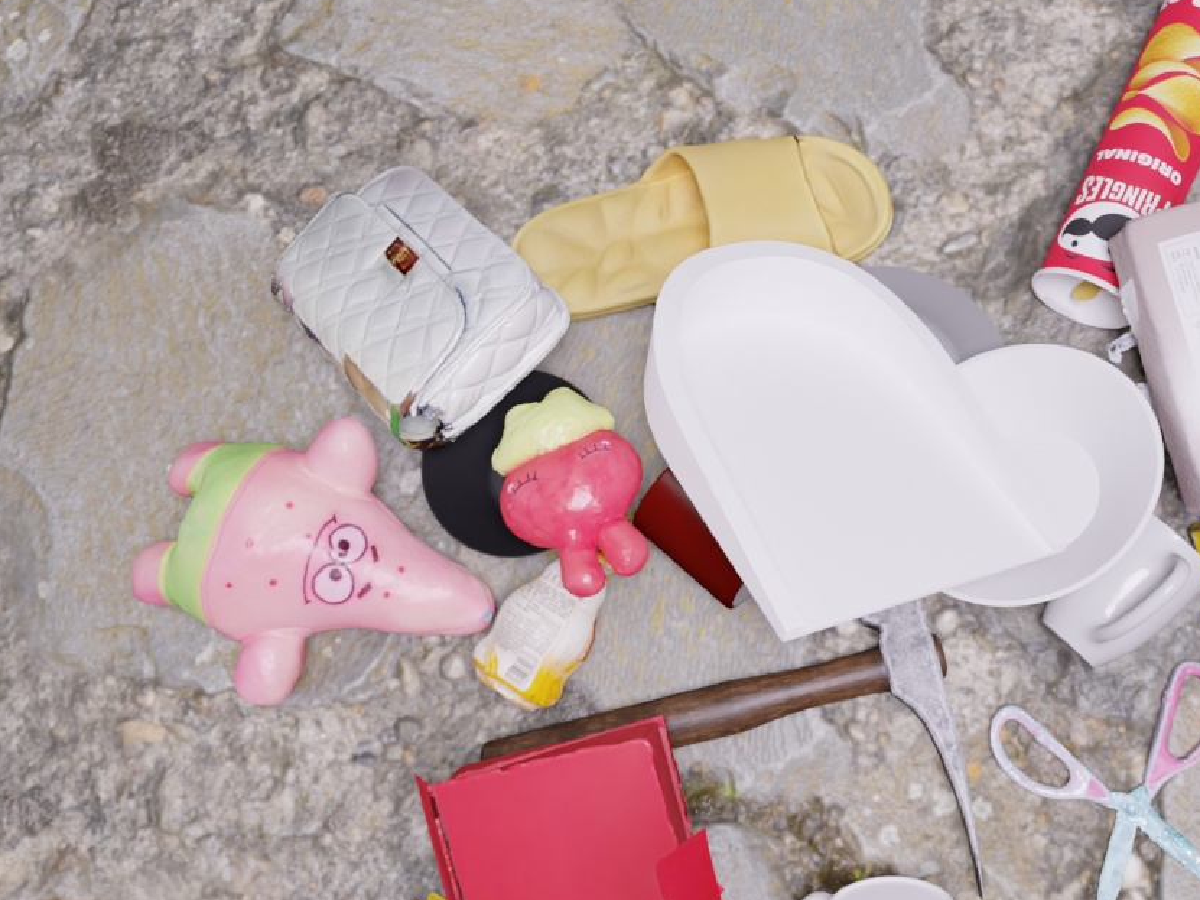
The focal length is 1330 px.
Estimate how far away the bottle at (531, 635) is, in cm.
84.3
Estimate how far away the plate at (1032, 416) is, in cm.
82.2
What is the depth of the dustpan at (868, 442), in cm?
78.4
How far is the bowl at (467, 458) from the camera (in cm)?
87.0
